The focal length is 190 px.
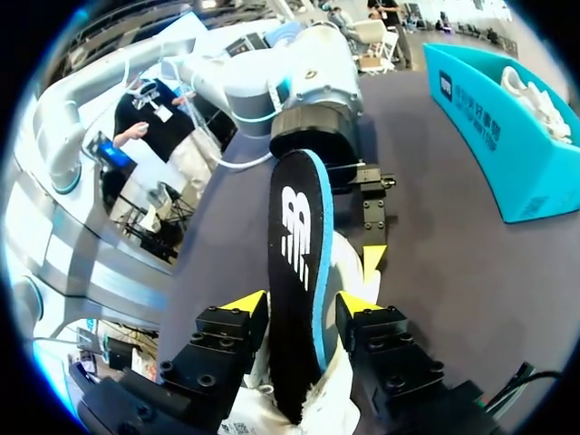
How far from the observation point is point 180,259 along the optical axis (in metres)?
0.390

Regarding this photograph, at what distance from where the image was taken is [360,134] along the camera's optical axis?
33.1 centimetres

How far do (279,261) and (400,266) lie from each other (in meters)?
0.144

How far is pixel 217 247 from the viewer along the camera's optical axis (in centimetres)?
34.5

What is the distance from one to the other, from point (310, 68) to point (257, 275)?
0.294 metres

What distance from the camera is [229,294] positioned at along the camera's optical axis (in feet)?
0.905

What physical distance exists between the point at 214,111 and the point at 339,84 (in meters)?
2.903

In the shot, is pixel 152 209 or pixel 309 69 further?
pixel 152 209

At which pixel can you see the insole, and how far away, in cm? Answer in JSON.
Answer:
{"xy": [295, 262], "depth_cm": 11.4}

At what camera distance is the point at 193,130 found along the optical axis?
106.8 cm

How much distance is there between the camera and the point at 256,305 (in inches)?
3.82

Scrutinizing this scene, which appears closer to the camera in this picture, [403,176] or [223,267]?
[403,176]

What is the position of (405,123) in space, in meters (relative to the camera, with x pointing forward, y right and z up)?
(0.297, 0.201, 0.194)

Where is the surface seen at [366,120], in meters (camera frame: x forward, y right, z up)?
(0.347, 0.135, 0.216)

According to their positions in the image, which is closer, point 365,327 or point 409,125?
point 365,327

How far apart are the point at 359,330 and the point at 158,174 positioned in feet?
10.490

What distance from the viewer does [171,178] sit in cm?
244.4

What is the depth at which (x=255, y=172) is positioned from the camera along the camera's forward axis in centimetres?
41.7
